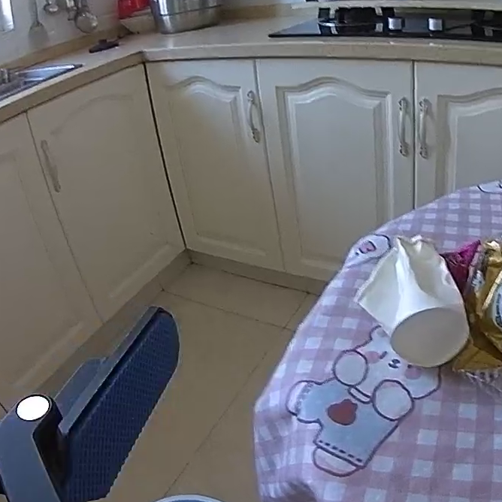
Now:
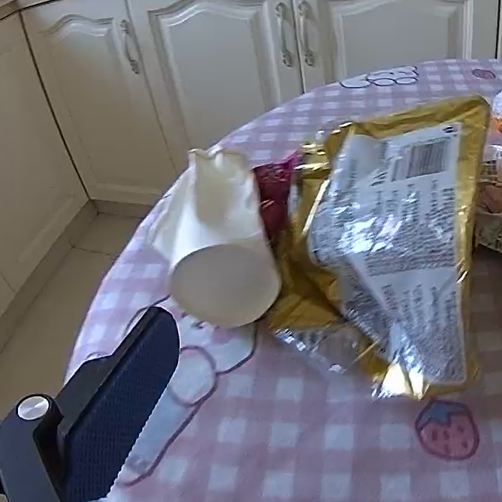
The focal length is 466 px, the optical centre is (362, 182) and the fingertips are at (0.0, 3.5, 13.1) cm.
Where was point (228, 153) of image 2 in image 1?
[426, 242]
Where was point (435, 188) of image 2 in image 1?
out of view
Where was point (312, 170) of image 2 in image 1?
[495, 262]
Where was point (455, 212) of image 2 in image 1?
out of view
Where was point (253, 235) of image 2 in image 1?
[458, 303]
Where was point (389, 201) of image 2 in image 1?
out of view
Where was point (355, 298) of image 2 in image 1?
out of view
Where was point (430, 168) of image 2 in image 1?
out of view
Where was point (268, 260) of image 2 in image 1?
[465, 321]
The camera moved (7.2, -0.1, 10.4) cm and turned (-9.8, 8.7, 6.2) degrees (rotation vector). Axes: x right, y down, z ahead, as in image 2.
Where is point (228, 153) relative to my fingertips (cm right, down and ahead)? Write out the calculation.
Same point in image 1: (426, 242)
Lens distortion: small
Corrected for the turn = (426, 242) rotated by (9.8, -8.7, -6.2) degrees = (356, 158)
Shift in x = 356 − 228 = 128 px
Pixels from centre = 356 − 362 = -6 px
Depth = (focal length × move right − pixels from centre × move ahead) ÷ shift = (466 × 7.2 − (-6) × 10.4) ÷ 128 = (3355.2 − (-62.4)) ÷ 128 = 3417.6 ÷ 128 = 26.7 cm
Right of the camera ≈ -8.0 cm
Down from the camera ≈ -1.7 cm
Offset = (right, down, depth) − fingertips = (-8.0, -1.7, 26.7) − (0.0, 3.5, 13.1) = (-8.0, -5.2, 13.6) cm
Would the fingertips close on that exact spot? no
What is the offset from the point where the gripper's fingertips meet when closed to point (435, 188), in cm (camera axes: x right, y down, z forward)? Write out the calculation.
Same point in image 1: out of view, so can't triangulate
Depth ≈ 17.9 cm
Right of the camera = (x − centre x) × depth ÷ focal length = (435 − 362) × 17.9 ÷ 466 = 2.8 cm
Down from the camera = (y − centre y) × depth ÷ focal length = (188 − 182) × 17.9 ÷ 466 = 0.2 cm
Offset = (right, down, depth) − fingertips = (2.8, 0.2, 17.9) − (0.0, 3.5, 13.1) = (2.8, -3.3, 4.8) cm
Would the fingertips close on that exact spot? no
